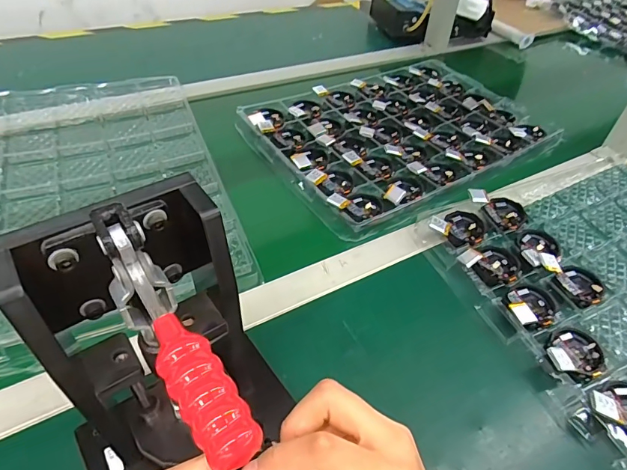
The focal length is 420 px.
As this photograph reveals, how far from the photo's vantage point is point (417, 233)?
489 mm

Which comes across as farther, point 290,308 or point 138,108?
point 138,108

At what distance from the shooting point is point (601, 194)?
1.819 feet

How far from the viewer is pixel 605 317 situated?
0.41 m

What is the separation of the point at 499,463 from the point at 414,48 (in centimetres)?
80.7

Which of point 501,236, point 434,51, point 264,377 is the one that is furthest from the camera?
point 434,51

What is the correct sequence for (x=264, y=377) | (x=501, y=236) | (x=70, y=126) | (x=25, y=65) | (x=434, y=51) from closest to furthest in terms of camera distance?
1. (x=264, y=377)
2. (x=501, y=236)
3. (x=70, y=126)
4. (x=25, y=65)
5. (x=434, y=51)

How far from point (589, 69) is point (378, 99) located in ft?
2.28

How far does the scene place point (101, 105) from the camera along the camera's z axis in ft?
2.14

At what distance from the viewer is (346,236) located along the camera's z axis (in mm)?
495

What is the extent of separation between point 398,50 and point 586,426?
0.75 metres

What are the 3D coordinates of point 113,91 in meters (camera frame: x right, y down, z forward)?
(-0.310, -0.224, 0.672)

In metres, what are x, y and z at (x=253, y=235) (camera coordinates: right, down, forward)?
(-0.086, 0.001, 0.617)

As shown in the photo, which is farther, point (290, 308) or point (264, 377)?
point (290, 308)

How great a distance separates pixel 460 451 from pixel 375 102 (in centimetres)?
53.6

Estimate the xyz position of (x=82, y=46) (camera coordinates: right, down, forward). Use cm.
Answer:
(-43.3, -35.5, 81.6)

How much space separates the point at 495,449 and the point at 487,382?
57 millimetres

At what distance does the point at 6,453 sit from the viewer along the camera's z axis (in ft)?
1.03

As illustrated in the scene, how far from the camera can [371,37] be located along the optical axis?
1.01 meters

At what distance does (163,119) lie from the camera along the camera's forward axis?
2.083 ft

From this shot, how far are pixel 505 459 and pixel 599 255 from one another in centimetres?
28.8

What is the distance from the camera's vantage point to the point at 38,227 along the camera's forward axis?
7.71 inches

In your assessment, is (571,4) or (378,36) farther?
(571,4)
